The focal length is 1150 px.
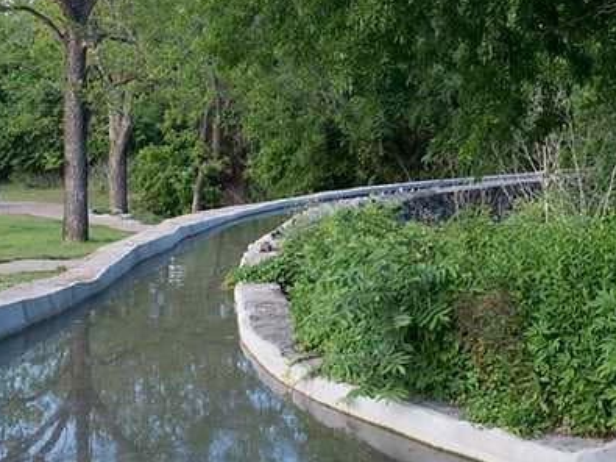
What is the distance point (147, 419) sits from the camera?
886cm

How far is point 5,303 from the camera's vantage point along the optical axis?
1187 centimetres

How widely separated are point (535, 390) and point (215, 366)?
425 centimetres

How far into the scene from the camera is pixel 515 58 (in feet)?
36.3

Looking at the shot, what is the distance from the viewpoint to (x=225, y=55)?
11.3 m

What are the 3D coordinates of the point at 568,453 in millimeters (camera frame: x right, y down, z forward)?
(1512, 1288, 6640)

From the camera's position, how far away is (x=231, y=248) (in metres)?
19.9

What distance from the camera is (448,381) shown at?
7.90 metres

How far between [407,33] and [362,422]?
408cm

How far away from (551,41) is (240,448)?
17.0ft

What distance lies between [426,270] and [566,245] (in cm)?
100

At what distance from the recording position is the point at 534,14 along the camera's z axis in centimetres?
1069

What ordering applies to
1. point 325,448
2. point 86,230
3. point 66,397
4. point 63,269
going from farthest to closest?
1. point 86,230
2. point 63,269
3. point 66,397
4. point 325,448

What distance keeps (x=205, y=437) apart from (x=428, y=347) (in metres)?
1.71

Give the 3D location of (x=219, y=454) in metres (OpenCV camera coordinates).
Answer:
(-0.58, 1.49, 7.85)

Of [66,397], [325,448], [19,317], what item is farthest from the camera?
[19,317]

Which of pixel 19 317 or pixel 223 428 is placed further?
pixel 19 317

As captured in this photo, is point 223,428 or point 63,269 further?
point 63,269

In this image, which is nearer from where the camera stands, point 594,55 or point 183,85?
point 594,55

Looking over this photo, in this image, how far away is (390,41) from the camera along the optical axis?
35.9ft

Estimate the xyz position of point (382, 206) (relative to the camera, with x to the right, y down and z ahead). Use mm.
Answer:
(908, -293, 13843)

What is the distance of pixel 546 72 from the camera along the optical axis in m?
11.5

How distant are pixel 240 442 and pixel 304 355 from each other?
4.92 feet
